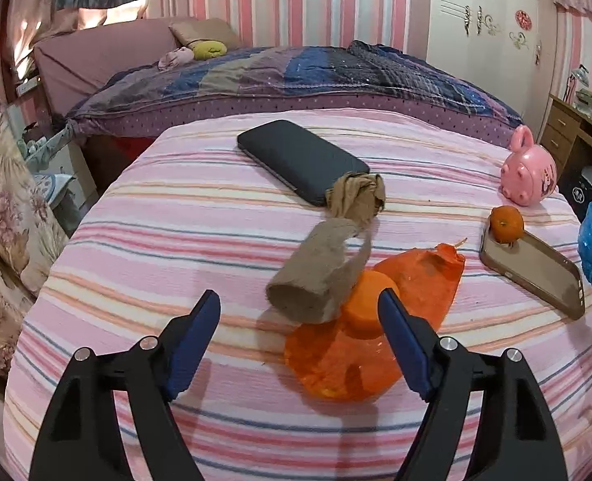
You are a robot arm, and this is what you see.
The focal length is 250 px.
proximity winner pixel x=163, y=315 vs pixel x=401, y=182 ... pixel x=163, y=315
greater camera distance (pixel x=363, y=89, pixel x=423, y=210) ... pixel x=363, y=89
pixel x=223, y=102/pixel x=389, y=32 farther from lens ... pixel x=389, y=32
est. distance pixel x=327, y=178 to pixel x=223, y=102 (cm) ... 68.1
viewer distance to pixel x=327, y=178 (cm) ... 23.2
